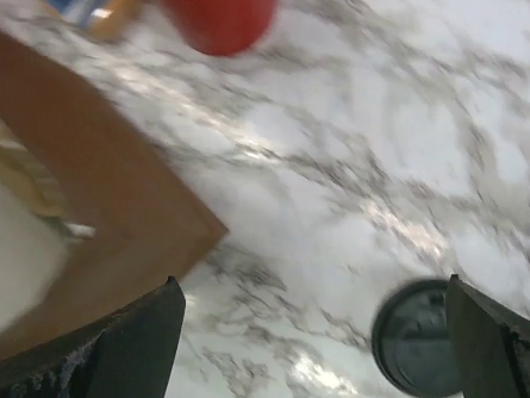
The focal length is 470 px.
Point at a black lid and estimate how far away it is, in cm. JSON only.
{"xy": [412, 347], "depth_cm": 33.5}
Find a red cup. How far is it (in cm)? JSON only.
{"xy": [218, 0], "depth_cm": 35.2}
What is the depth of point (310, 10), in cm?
45.1
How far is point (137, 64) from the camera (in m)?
0.454
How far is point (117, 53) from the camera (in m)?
0.454
